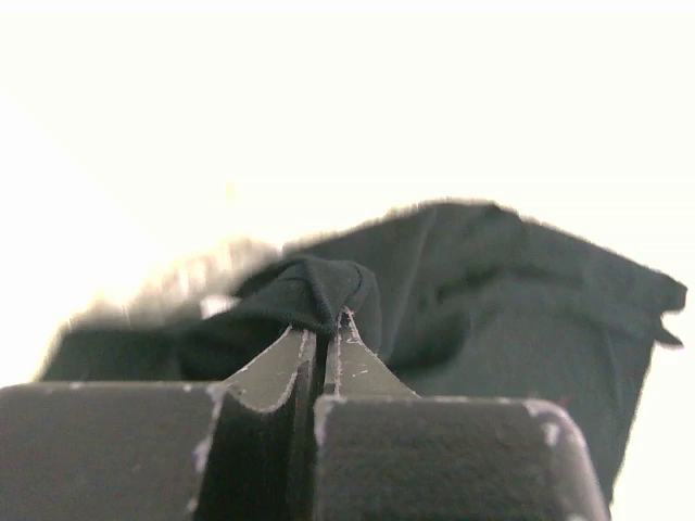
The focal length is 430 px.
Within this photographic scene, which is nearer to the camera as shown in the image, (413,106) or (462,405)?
(462,405)

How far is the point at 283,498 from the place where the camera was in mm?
68

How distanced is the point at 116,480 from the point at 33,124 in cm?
20.2

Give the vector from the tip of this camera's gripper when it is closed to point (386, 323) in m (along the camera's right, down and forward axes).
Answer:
(0.031, 0.020, 0.112)

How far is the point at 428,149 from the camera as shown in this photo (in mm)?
301

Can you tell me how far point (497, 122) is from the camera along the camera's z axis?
0.338 meters

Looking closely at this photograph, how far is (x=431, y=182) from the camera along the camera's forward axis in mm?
307

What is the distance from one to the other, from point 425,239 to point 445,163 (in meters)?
0.069

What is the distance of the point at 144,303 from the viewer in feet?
0.677

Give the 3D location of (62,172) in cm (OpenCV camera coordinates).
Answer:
(-12.5, -4.0, 18.5)

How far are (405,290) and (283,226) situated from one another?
0.086 meters

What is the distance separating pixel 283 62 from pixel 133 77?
79 mm

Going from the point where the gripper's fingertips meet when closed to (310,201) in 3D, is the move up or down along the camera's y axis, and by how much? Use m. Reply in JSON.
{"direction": "up", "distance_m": 0.055}

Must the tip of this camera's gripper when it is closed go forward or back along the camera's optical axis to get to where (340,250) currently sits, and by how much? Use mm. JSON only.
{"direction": "forward", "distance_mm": 100}

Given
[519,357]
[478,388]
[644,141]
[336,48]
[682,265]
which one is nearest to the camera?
[336,48]

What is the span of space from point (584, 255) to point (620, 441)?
0.859 ft

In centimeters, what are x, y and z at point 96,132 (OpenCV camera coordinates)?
(-11.3, -5.9, 19.0)

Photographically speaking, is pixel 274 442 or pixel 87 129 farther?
pixel 87 129

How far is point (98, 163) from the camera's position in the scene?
0.192 meters

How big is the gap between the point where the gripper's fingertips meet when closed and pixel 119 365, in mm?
106

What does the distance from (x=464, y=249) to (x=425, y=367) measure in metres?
0.089

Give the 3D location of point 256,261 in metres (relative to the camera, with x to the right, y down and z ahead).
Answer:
(-0.050, -0.001, 0.237)

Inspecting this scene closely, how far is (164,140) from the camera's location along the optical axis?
206 millimetres

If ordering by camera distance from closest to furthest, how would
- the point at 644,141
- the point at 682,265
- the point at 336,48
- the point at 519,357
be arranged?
1. the point at 336,48
2. the point at 519,357
3. the point at 644,141
4. the point at 682,265

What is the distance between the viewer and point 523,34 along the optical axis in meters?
0.341

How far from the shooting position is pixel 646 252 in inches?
20.35

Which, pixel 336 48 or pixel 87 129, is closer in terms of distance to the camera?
pixel 87 129
